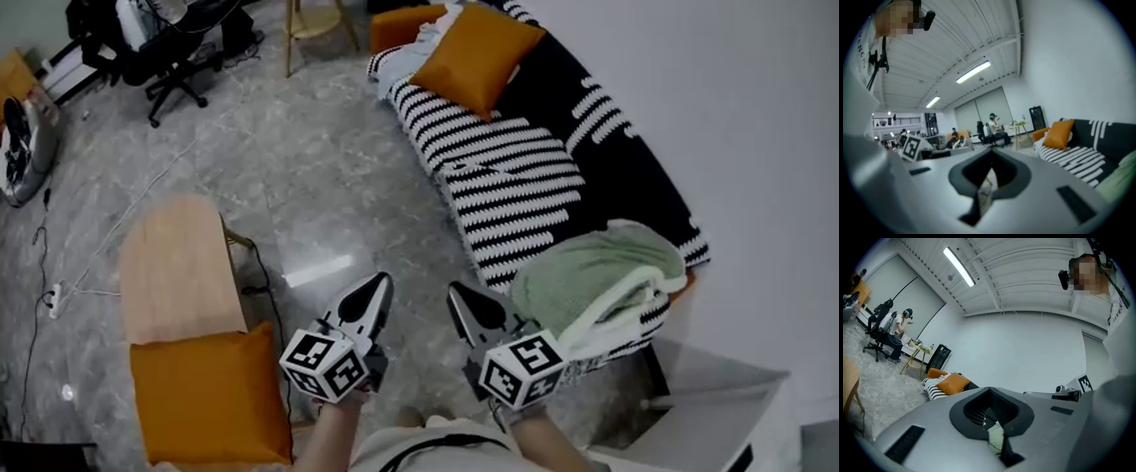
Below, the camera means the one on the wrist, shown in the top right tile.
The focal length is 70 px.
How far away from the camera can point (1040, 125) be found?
1953 millimetres

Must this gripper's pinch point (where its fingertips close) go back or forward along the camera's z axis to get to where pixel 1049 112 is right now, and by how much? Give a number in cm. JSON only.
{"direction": "forward", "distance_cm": 144.8}

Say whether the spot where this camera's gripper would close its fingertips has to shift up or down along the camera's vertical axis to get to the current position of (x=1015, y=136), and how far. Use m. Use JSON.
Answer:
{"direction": "down", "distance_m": 0.997}

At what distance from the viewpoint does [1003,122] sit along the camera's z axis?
3368mm

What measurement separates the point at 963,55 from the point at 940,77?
1.16 m

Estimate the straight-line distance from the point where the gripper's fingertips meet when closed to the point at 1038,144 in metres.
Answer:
1.33

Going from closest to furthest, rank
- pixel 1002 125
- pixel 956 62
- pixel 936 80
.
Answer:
pixel 956 62 → pixel 936 80 → pixel 1002 125

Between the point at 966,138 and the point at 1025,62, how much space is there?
4.11 m

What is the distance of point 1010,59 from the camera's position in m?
2.07

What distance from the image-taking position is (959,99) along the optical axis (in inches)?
161.69

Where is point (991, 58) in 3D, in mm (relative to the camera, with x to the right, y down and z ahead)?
(2, -1782, 1872)

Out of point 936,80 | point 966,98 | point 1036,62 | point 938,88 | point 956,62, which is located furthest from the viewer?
point 966,98

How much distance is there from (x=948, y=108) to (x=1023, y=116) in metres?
4.82

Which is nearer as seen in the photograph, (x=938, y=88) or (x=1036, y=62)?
(x=1036, y=62)

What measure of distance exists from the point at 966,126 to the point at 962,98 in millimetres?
1747

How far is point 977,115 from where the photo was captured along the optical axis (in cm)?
387.9

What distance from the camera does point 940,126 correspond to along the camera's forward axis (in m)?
4.80

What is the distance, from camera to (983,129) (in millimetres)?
2248

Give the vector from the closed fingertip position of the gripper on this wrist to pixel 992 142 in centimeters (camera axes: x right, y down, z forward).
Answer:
(5.5, 85.8, 204.8)

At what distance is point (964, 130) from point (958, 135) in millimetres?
653

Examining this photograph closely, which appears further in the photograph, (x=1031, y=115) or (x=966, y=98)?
(x=966, y=98)

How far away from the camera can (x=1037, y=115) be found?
1.99 metres

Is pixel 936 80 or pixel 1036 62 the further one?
pixel 936 80

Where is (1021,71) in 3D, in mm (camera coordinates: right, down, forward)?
(1371, -1938, 2746)

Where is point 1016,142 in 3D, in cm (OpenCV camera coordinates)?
(70.9, 79.9, 179.6)

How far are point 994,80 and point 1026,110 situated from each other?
211.3 centimetres

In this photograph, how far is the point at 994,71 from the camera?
258.8 cm
